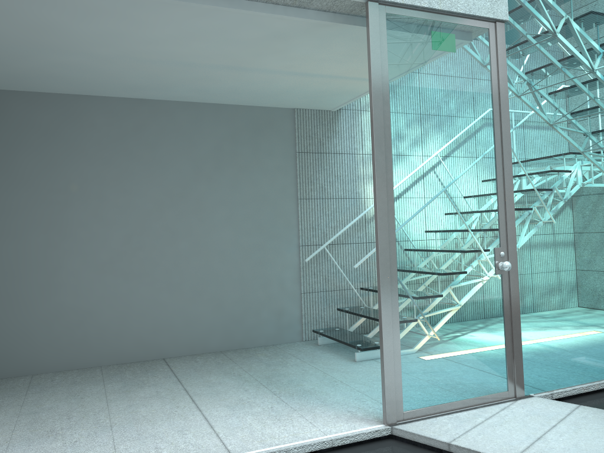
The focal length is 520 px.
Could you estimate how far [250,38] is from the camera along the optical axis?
2.88m

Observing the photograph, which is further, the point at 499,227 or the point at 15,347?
the point at 15,347

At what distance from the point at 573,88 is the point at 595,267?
106 cm

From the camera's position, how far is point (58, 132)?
12.5ft

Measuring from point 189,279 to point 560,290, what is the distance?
262 cm

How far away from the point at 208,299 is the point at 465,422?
90.1 inches

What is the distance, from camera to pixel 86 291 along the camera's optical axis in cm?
381

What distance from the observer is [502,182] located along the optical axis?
2827mm

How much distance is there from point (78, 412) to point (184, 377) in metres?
0.75

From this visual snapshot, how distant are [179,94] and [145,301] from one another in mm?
1594

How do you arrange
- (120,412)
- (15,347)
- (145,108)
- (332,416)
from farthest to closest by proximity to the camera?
(145,108), (15,347), (120,412), (332,416)

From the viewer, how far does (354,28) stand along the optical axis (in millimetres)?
2795

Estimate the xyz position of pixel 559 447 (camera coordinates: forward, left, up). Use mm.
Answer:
(2155, -1061, -985)

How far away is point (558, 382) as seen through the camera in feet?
9.53

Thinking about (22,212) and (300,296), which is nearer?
(22,212)

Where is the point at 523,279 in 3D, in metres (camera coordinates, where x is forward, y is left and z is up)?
(2.85, -1.21, -0.39)

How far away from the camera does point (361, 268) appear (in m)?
4.70

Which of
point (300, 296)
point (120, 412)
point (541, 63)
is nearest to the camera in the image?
point (120, 412)

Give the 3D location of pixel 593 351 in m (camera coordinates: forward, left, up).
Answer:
(3.02, -1.68, -0.83)

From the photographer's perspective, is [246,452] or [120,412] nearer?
[246,452]

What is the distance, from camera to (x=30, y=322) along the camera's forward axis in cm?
366

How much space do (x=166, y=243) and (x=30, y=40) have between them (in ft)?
5.78

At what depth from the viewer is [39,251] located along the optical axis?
146 inches
